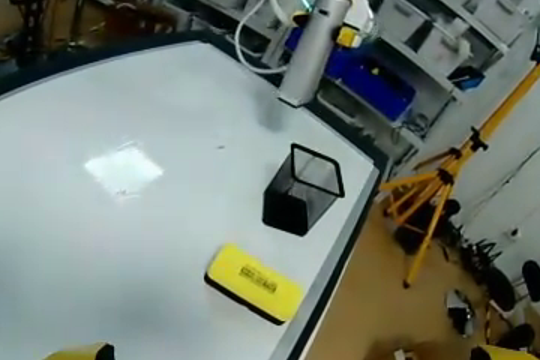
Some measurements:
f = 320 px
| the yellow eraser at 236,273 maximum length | 11.1 centimeters. |
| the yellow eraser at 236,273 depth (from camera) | 34.6 centimeters. |
